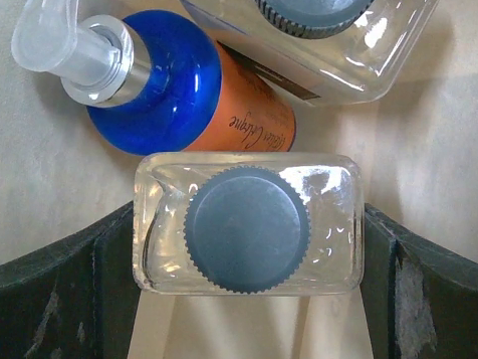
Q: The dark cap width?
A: approx. 1.1in
